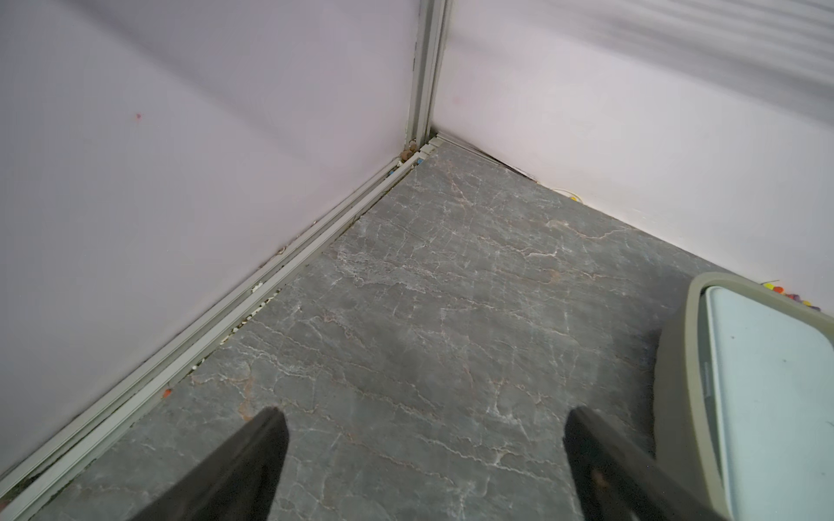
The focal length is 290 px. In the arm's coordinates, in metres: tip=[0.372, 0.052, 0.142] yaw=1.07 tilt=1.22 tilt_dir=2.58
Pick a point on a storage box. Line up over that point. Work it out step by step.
Storage box: pixel (677, 382)
Where the gripper would land: (387, 485)
Error right in the image ≈ 0.204 m
Error up in the image ≈ 0.055 m
Image right, in the arm's axes = (cos(yaw), sin(yaw)) = (cos(1.07), sin(1.07)) = (0.480, 0.877)
Image up, in the arm's axes = (-sin(yaw), cos(yaw)) = (-0.877, 0.480)
Move = error right × image right + error up × image up = 0.204 × (0.480, 0.877) + 0.055 × (-0.877, 0.480) = (0.050, 0.205) m
New position = tip + move = (0.372, 0.052) + (0.050, 0.205) = (0.422, 0.257) m
Distance to move = √(0.050² + 0.205²) = 0.211 m
Lined up before the move (within 0.02 m)? 0.211 ≥ 0.02, so no
